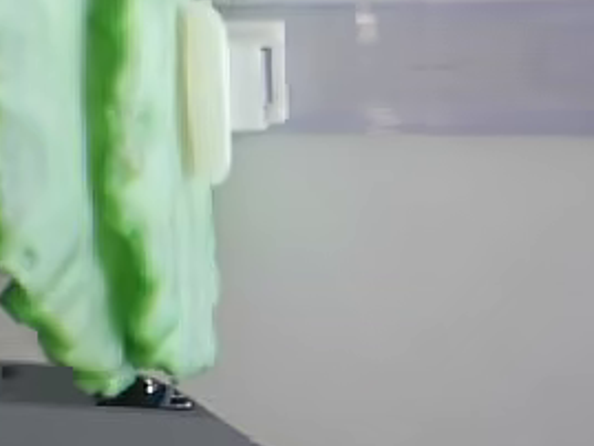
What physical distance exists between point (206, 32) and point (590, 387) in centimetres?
14.3

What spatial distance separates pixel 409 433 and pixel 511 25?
0.114 m

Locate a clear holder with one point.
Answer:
(504, 65)

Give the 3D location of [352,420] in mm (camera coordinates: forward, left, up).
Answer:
(301, -15, -55)

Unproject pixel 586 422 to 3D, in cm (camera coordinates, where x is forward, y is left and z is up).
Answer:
(28.9, -7.7, -5.3)

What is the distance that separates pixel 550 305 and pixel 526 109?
5.2 centimetres

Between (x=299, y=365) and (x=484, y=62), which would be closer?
(x=484, y=62)

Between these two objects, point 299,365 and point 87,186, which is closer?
point 87,186

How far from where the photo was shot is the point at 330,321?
295mm

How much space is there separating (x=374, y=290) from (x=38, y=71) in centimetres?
14.5

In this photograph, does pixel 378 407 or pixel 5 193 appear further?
pixel 378 407

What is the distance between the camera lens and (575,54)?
10.49 inches

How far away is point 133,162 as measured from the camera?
0.183 meters

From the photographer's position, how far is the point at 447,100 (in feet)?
0.901

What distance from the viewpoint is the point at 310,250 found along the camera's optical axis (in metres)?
0.291

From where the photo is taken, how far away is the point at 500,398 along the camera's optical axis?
0.292 meters

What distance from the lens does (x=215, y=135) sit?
222mm

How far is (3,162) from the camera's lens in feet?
0.516
